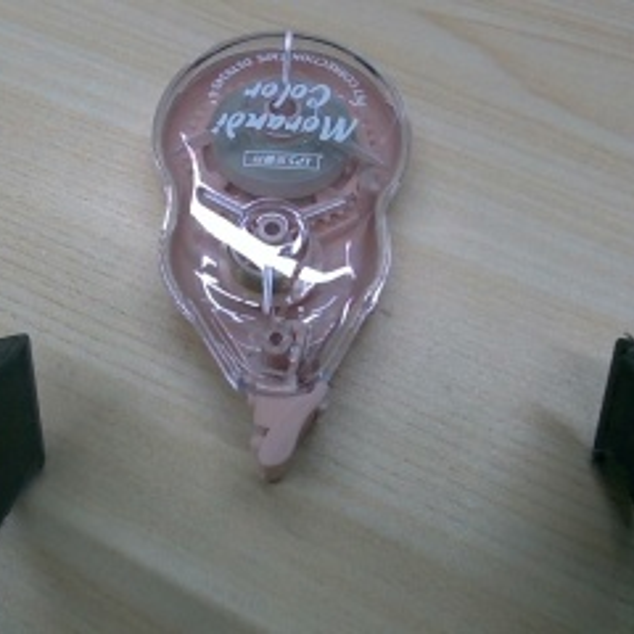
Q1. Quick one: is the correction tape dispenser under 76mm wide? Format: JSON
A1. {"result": true}

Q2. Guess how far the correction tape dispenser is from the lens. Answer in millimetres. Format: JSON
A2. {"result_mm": 112}

